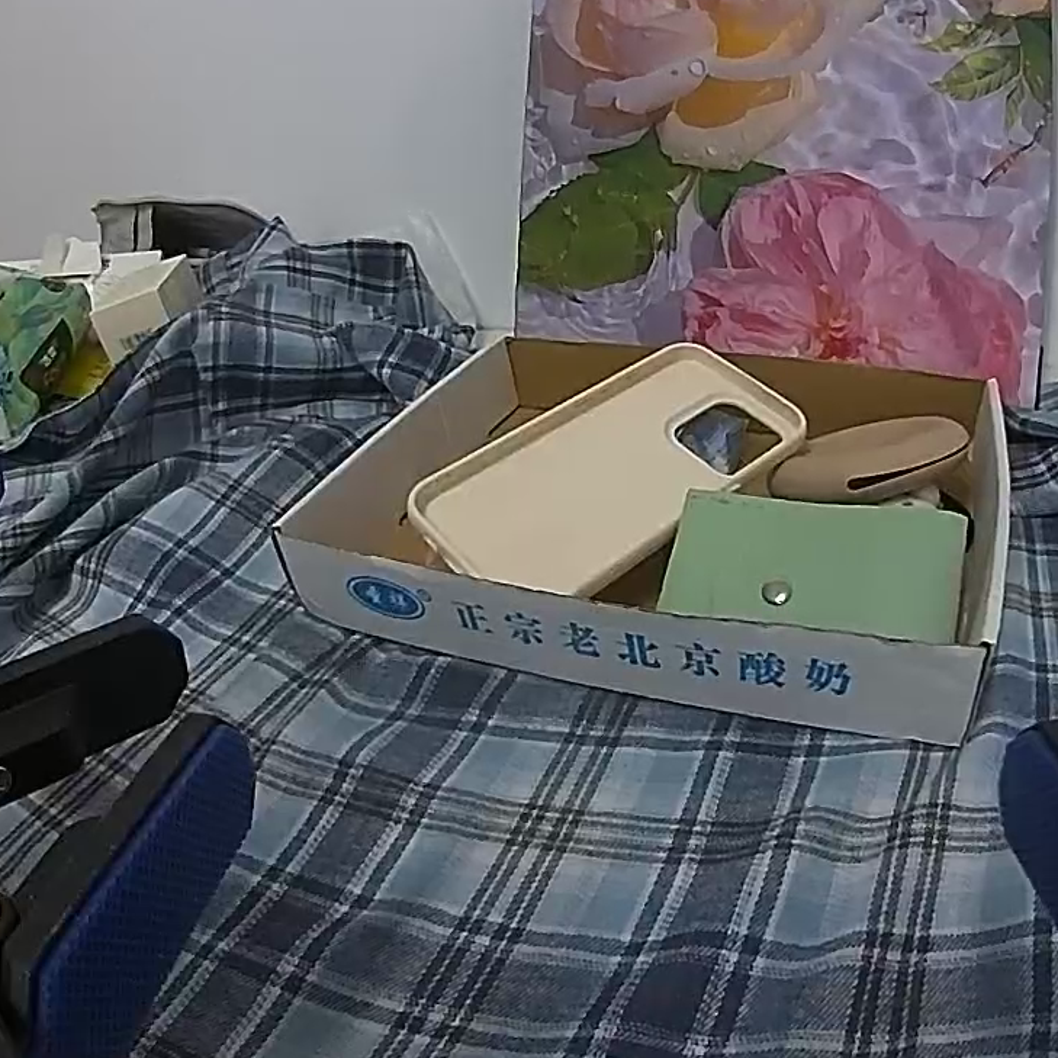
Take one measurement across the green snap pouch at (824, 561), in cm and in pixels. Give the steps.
True size ~ 9.4 cm
Edges: (672, 546), (961, 576)
Size in the image = sqrt((961 - 672)**2 + (576 - 546)**2) = 291 px
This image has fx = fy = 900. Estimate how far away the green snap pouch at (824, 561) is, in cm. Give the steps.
Distance from the camera = focal length * true size / size in the image = 900 * 9.4 / 291 = 29.1 cm
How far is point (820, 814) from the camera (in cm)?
22.2
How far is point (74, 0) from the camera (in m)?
0.677
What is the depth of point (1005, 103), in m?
0.376
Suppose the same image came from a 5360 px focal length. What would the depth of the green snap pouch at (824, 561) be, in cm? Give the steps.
Distance from the camera = focal length * true size / size in the image = 5360 * 9.4 / 291 = 173.1 cm
